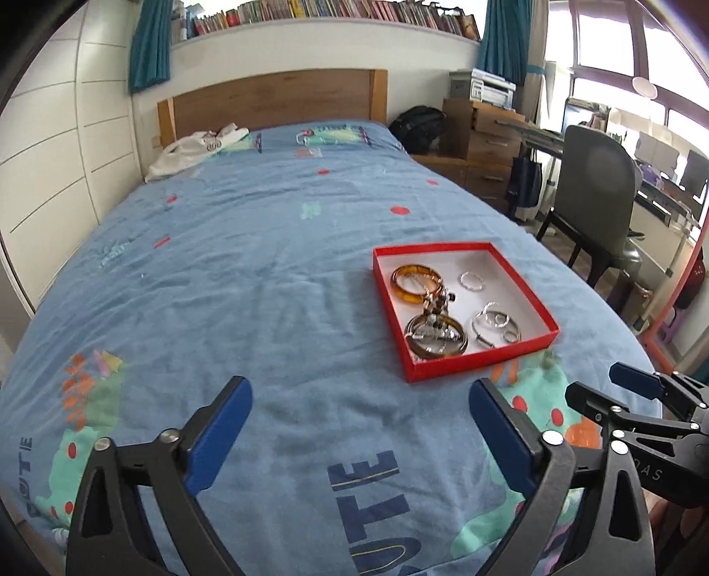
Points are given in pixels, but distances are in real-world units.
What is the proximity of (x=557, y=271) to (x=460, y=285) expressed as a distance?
9.53 inches

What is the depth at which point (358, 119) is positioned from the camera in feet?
4.616

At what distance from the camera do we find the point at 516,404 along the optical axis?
242 millimetres

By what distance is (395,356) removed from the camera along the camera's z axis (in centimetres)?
29.3

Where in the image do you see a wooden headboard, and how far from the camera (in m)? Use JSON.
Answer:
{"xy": [275, 102], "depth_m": 1.341}

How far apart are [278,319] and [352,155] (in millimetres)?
982

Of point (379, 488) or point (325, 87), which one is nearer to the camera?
point (379, 488)

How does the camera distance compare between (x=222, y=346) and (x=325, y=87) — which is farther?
(x=325, y=87)

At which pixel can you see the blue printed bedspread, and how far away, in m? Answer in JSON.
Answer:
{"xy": [222, 275], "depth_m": 0.394}

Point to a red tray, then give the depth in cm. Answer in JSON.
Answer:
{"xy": [477, 364], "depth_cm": 27.3}

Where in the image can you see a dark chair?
(594, 195)

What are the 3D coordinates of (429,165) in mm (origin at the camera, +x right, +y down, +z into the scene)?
(441, -859, 1532)

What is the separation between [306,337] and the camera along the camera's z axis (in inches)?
12.25

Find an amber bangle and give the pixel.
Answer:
(417, 282)

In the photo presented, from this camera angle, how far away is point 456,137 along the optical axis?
5.097 feet

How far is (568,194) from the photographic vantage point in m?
0.842

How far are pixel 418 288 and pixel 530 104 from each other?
6.651ft

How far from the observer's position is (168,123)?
46.89 inches

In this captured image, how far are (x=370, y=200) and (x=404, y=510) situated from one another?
62.4 centimetres

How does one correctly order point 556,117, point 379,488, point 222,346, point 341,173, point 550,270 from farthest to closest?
point 556,117, point 341,173, point 550,270, point 222,346, point 379,488

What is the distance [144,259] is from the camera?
17.19 inches

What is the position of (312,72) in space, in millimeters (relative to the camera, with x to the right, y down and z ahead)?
(-303, -1458, 1261)
